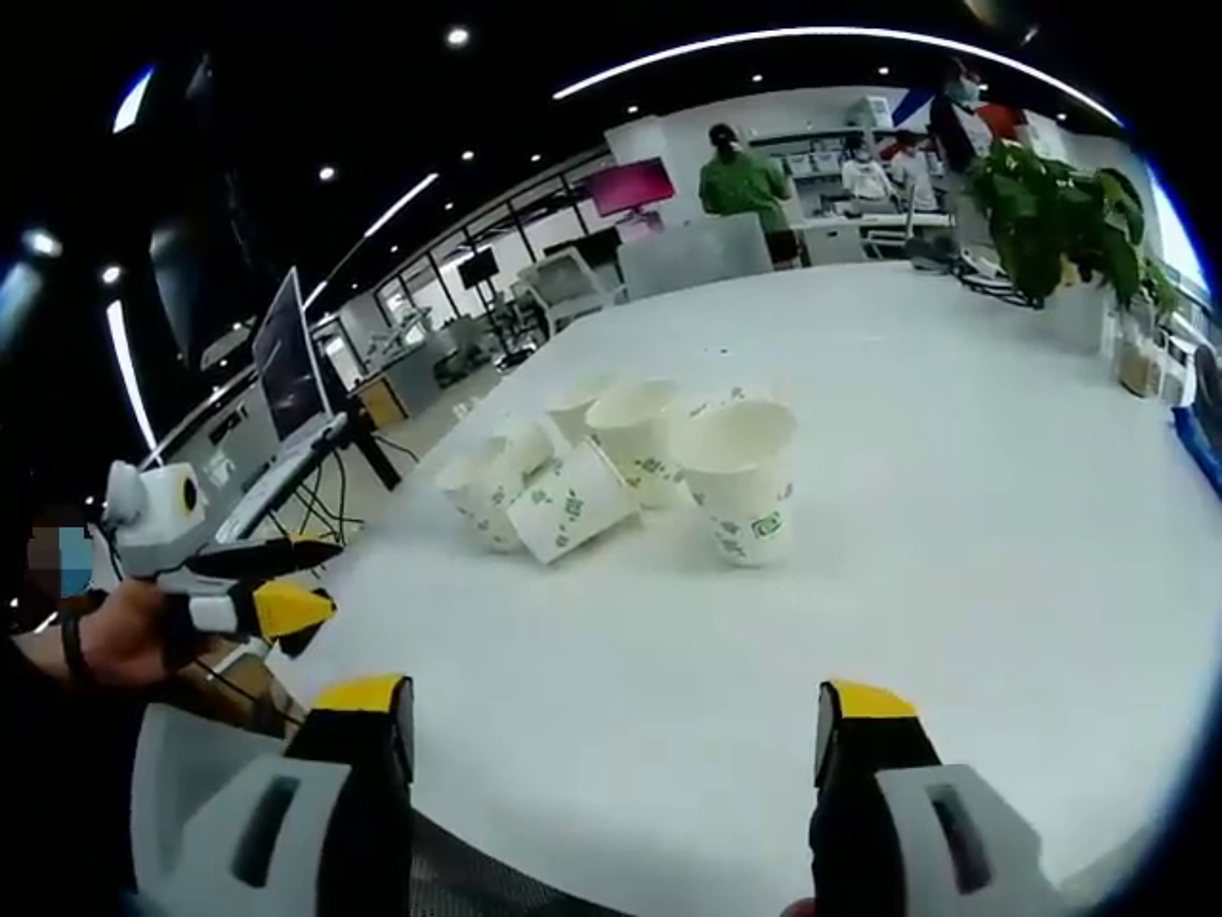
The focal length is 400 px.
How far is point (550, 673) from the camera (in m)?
0.226
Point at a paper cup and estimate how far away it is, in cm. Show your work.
Position in the image: (732, 447)
Opposite edges: (730, 560), (735, 401)
Span in pixels = √((735 − 730)² + (560 − 401)²) = 159 px
Real span ≈ 9.9 cm
Distance from the camera = focal length × real span ÷ span in pixels = 400 × 9.9 ÷ 159 = 24.9 cm
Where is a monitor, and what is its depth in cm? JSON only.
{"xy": [631, 186], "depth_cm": 232.6}
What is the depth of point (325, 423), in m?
0.454
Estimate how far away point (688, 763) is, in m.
0.155
